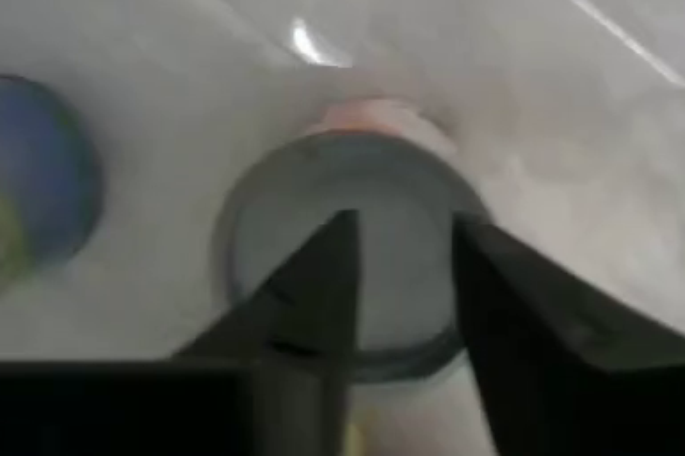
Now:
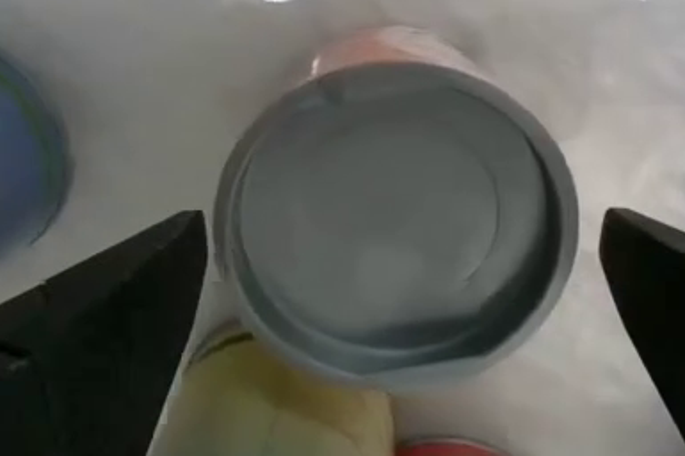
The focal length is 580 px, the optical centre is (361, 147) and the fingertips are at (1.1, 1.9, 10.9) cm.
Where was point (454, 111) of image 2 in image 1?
[413, 172]
